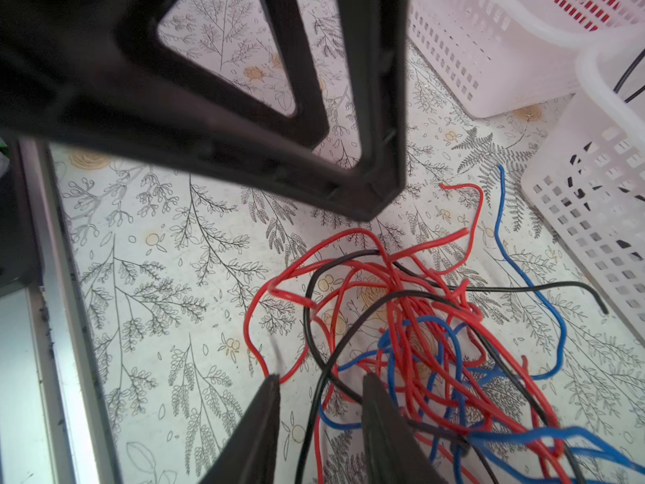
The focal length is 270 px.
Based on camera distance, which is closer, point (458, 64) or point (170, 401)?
point (170, 401)

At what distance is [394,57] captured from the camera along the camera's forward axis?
4.7 cm

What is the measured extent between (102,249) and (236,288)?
98mm

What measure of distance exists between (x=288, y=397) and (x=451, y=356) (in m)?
0.105

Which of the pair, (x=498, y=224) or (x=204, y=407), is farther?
(x=498, y=224)

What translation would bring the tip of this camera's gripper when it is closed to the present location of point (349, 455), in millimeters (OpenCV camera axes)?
(17, 71, 68)

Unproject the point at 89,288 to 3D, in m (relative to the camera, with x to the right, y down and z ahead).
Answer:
(-0.155, 0.029, 0.180)

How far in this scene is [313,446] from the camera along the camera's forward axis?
0.163m

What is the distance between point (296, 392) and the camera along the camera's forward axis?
17.3 cm

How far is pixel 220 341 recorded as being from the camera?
0.178 metres

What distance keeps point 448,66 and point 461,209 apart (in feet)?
0.522

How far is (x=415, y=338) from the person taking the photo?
0.169 metres

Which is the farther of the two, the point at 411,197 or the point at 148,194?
the point at 411,197

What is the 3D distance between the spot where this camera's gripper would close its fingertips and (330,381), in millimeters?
84

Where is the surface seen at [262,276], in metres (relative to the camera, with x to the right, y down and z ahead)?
(-0.044, 0.023, 0.199)

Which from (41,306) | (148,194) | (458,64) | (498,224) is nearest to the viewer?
(41,306)

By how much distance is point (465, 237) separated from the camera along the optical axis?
0.237 meters

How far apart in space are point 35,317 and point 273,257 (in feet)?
0.494

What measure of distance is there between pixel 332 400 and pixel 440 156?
229mm

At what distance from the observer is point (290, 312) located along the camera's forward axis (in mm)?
192

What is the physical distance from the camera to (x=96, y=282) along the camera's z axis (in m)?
0.182

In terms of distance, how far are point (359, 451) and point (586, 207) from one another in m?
0.230

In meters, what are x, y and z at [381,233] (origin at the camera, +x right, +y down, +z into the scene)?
(0.049, -0.007, 0.227)

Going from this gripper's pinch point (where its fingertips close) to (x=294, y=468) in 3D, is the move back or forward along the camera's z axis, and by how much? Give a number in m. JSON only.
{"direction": "forward", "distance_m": 0.062}

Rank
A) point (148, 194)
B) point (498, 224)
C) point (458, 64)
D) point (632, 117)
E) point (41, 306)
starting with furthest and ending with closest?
point (458, 64)
point (498, 224)
point (148, 194)
point (41, 306)
point (632, 117)

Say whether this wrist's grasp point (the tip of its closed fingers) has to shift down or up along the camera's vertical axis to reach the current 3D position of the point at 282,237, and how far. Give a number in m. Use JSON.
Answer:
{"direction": "up", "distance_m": 0.052}

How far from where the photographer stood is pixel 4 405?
151 millimetres
